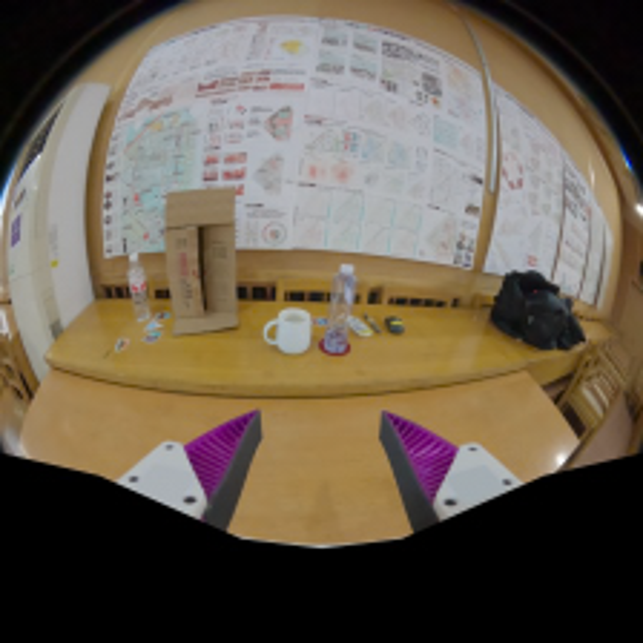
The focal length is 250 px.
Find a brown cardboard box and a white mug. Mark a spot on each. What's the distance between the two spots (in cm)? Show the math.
Brown cardboard box: at (199, 225), depth ≈ 62.0 cm
White mug: at (294, 325), depth ≈ 60.7 cm
Gap in the image plane ≈ 40.1 cm
Depth gap = 62.0 - 60.7 = 1.3 cm
Straight-line distance = √(gap in the image plane² + depth gap²) = √(40.1² + 1.3²) = 40.1 cm
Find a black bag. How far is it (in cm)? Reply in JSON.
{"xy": [529, 308], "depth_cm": 74.2}
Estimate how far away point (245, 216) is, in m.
0.799
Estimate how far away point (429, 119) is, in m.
0.677
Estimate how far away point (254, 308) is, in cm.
86.1
